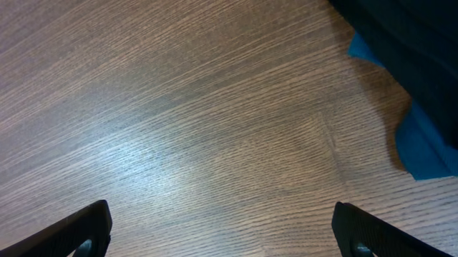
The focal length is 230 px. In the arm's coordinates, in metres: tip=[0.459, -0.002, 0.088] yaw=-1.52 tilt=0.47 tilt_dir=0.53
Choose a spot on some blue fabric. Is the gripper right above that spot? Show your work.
Blue fabric: pixel (428, 157)
Going straight down, the gripper lands at: (254, 168)
Gap right in the image ~ 0.114 m
Gap up in the image ~ 0.016 m
Image right, in the arm's axes = (cos(yaw), sin(yaw)) = (cos(-1.52), sin(-1.52)) = (0.051, -0.999)
Image up, in the arm's axes = (-sin(yaw), cos(yaw)) = (0.999, 0.051)
Move = gap right * image right + gap up * image up = 0.114 * (0.051, -0.999) + 0.016 * (0.999, 0.051) = (0.022, -0.113) m
Goal = tip + move = (0.459, -0.002) + (0.022, -0.113) = (0.481, -0.115) m
Distance to move = sqrt(0.022**2 + (-0.113)**2) = 0.115 m
Lined up (within 0.02 m)? 0.115 >= 0.02, so no
